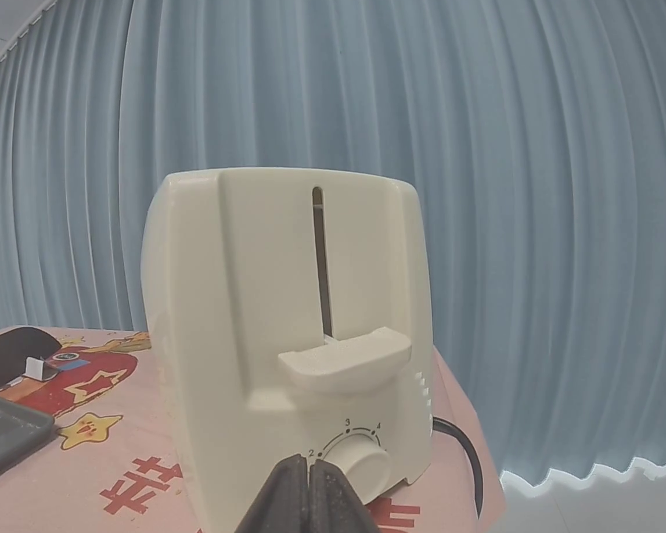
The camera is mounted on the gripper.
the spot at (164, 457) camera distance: 0.16 m
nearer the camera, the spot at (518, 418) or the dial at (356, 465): the dial at (356, 465)
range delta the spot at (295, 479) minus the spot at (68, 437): -0.10 m
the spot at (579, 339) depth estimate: 0.76 m
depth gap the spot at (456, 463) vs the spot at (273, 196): 0.05 m
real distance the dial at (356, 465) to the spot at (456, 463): 0.10 m
